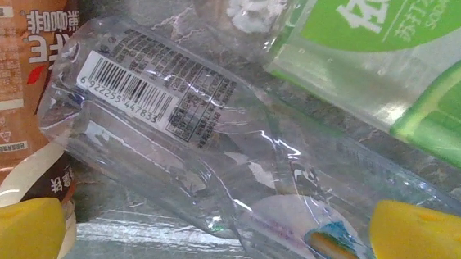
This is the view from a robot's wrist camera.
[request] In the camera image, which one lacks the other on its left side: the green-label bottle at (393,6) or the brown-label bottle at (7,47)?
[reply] The brown-label bottle.
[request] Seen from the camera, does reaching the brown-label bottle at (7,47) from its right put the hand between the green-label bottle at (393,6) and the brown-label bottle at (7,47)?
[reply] Yes.
